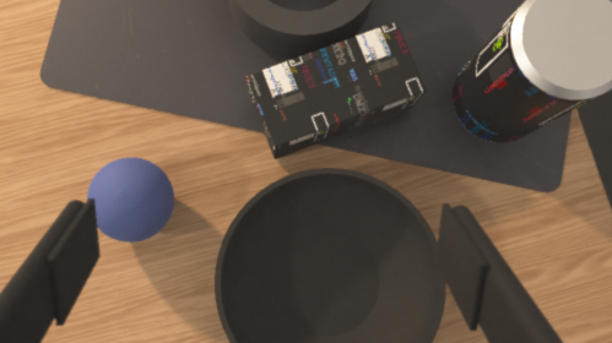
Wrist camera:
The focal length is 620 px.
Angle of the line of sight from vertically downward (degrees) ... 9
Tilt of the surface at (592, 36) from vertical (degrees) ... 90
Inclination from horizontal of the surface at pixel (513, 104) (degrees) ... 90
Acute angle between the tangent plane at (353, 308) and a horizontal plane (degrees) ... 0
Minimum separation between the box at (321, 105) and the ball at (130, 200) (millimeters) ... 72
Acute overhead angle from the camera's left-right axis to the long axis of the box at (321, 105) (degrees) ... 21
